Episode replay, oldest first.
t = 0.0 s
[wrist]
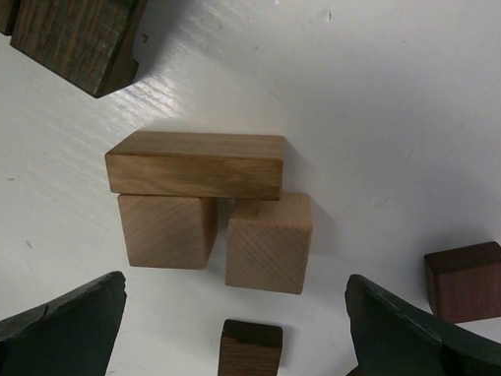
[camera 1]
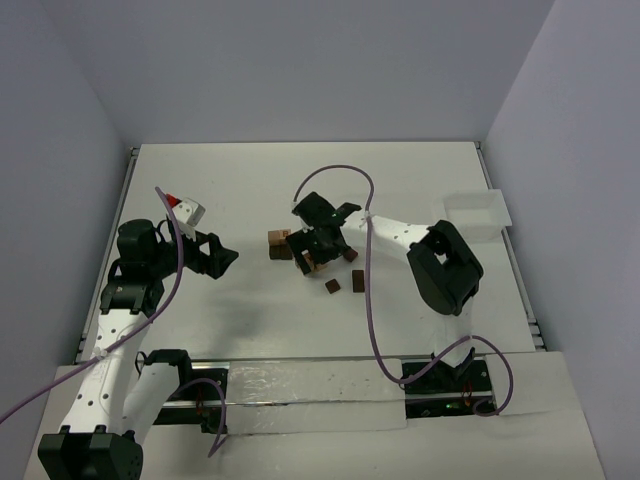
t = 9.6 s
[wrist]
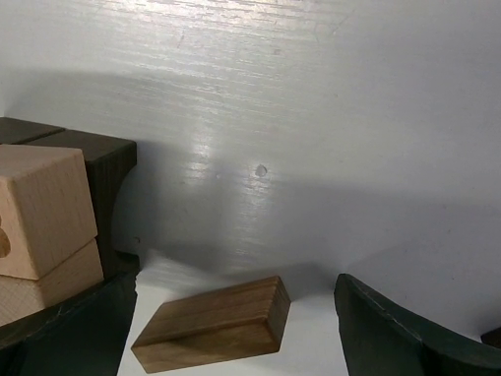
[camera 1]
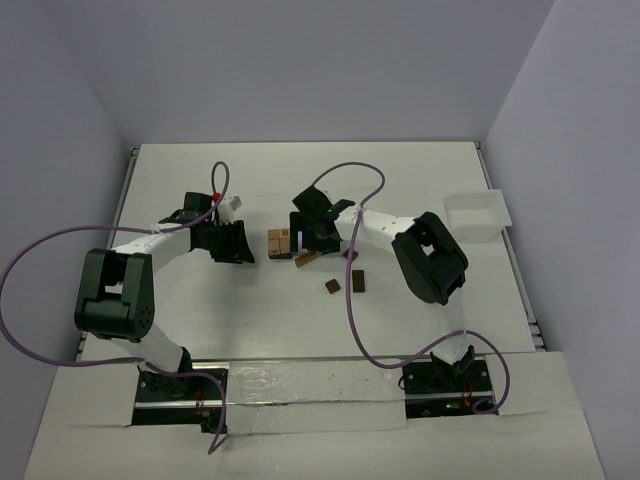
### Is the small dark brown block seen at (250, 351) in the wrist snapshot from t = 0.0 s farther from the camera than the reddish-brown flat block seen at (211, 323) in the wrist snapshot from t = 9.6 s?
yep

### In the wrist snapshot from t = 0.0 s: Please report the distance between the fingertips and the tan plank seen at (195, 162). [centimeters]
4.9

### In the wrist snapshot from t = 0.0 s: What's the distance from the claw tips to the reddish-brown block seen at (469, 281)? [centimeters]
9.5

